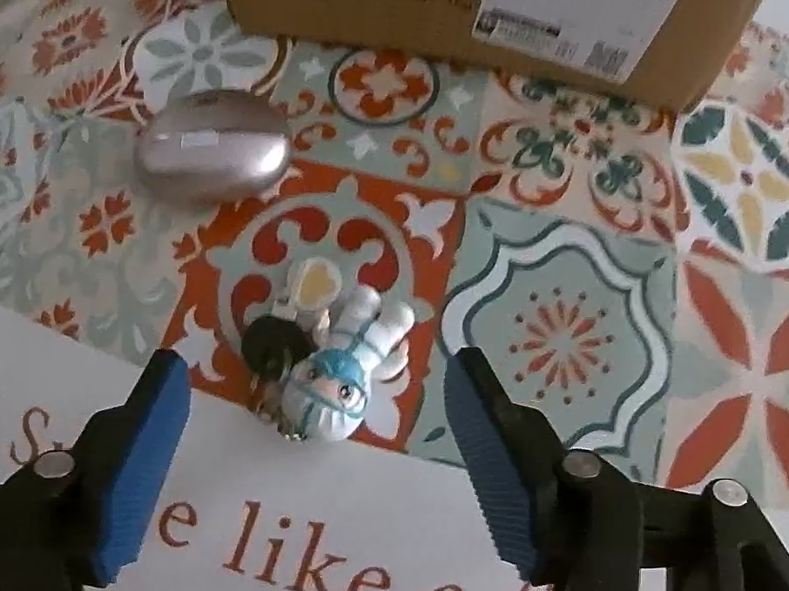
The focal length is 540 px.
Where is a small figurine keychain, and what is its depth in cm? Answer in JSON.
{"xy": [315, 362], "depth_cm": 15.7}
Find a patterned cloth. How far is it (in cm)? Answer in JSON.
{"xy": [755, 288], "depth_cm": 17.1}
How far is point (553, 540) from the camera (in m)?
0.06
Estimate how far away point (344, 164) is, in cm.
21.7
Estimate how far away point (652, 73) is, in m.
0.20
